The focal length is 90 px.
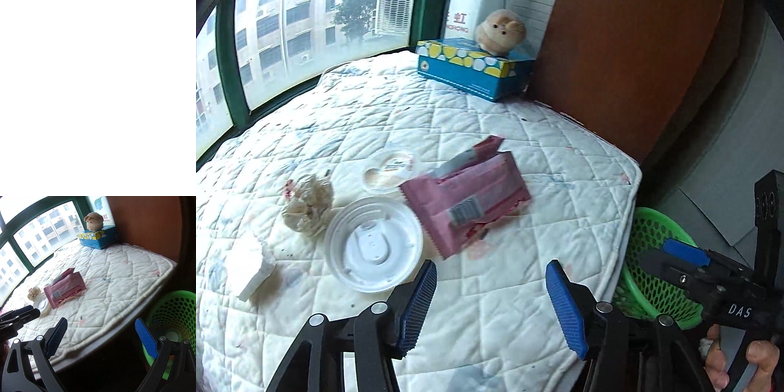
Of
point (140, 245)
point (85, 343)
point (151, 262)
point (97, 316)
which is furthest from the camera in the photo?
point (140, 245)

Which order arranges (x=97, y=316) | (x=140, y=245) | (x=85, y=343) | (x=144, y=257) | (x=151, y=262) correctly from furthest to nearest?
(x=140, y=245) > (x=144, y=257) > (x=151, y=262) > (x=97, y=316) > (x=85, y=343)

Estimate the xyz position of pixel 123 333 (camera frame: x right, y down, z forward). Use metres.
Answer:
(0.056, 0.089, 0.188)

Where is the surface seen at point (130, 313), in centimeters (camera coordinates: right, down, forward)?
(6.9, 4.0, 18.5)

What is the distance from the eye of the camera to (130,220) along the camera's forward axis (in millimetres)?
253

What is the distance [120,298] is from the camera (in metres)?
0.209

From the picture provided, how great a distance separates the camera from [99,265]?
32.0cm

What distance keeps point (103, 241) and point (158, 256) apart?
9.75 inches

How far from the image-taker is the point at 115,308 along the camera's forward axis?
197 mm

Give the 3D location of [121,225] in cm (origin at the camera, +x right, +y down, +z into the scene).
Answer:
(9.6, -29.6, 30.9)

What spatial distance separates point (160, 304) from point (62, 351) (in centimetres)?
28.8

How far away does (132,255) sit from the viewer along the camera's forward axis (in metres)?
0.296

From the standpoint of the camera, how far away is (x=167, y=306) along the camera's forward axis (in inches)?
9.70

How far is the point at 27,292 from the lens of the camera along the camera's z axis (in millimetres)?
437

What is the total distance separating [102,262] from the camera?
32.7 centimetres

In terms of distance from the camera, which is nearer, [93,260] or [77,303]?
[77,303]

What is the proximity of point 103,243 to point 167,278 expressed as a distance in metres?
0.313

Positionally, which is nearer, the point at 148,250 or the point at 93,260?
the point at 148,250

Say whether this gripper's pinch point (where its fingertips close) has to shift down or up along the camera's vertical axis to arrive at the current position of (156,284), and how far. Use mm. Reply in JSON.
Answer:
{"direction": "up", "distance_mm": 58}

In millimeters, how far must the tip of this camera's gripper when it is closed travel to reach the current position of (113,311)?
70

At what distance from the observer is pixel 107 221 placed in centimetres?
76.4

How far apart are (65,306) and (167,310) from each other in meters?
0.341

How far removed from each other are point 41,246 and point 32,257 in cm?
11.8

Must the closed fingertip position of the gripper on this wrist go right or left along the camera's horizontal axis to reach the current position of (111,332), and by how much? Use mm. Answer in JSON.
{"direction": "right", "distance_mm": 20}

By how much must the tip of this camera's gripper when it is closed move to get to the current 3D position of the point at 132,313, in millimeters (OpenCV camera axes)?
(67, 6, 54)

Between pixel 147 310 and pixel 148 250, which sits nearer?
pixel 147 310

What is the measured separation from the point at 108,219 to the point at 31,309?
1013 mm
